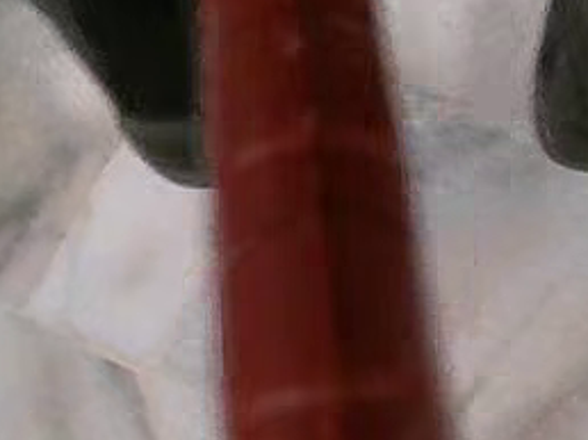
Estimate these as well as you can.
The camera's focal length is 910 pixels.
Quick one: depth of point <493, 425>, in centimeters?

The depth is 62.5cm.

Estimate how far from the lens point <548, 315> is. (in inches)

The camera is 23.9in from point <548, 315>.

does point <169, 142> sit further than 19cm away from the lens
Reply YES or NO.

NO

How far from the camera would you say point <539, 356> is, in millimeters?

610mm from the camera.

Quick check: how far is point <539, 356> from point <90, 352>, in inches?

Estimated: 13.2in.

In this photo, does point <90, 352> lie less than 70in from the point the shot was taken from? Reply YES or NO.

YES

